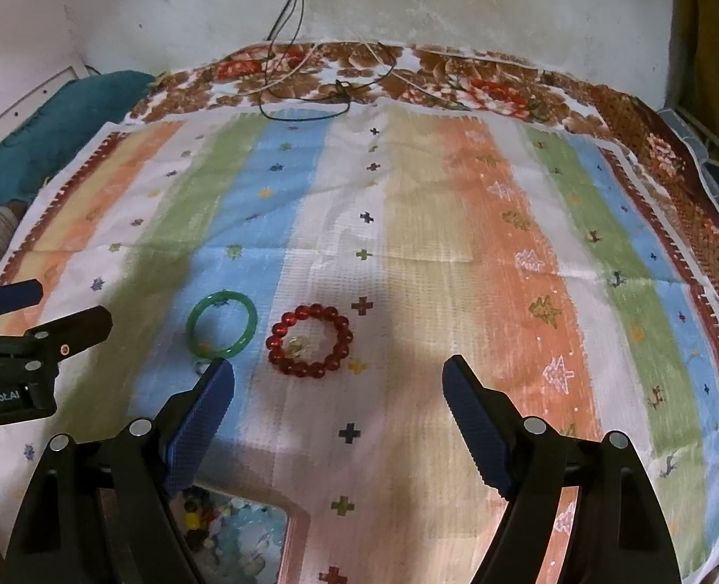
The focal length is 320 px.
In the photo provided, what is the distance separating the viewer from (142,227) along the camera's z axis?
0.363 m

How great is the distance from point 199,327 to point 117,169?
47.1 centimetres

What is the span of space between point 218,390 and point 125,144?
751 mm

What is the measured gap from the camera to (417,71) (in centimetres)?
63.2

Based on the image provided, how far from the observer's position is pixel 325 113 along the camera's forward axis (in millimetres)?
546

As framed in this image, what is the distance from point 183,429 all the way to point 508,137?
25.06 inches

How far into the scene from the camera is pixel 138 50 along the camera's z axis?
640mm

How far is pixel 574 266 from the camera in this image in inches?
12.89

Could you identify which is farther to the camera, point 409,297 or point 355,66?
point 355,66

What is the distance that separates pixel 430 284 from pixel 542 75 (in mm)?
829

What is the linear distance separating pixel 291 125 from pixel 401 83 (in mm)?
294

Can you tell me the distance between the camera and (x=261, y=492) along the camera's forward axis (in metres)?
0.196

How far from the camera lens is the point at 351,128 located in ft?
1.639

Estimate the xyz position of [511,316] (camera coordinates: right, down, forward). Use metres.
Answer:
(0.146, 0.024, 0.285)

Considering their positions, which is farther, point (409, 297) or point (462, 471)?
point (409, 297)

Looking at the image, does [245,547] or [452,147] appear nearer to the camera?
[245,547]

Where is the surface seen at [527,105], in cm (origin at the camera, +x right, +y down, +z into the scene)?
(40.1, -42.9, 58.2)

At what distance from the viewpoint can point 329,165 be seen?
432 millimetres

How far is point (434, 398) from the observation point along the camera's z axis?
242mm

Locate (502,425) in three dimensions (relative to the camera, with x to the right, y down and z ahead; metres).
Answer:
(0.037, 0.035, 0.073)

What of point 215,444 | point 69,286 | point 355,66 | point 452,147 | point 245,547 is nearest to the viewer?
point 245,547

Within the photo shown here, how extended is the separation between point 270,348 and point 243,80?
743mm

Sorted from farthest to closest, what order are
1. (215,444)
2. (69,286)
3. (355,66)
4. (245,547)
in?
(355,66), (69,286), (215,444), (245,547)
